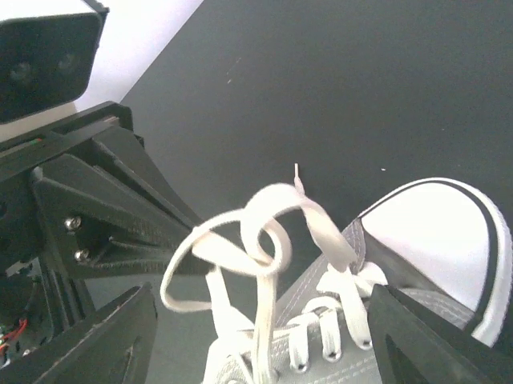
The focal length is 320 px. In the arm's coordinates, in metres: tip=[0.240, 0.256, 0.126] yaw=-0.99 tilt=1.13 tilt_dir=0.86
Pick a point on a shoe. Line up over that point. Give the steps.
Shoe: at (310, 336)
Where the gripper would land: (337, 336)
Gap right in the picture ≈ -0.012 m
Gap up in the picture ≈ 0.001 m
Picture right, in the arm's axes = (cos(yaw), sin(yaw)) = (cos(-0.99), sin(-0.99)) = (0.549, -0.836)
Picture up, in the arm's axes = (-sin(yaw), cos(yaw)) = (0.836, 0.549)
Move = gap right · picture right + gap up · picture up = -0.012 · (0.549, -0.836) + 0.001 · (0.836, 0.549) = (-0.006, 0.011) m
New position = tip + move = (0.240, 0.256) + (-0.006, 0.011) = (0.234, 0.267) m
Length of the move = √((-0.006)² + 0.011²) = 0.013 m
Lined up before the move (within 0.02 m)? 0.013 < 0.02, so yes
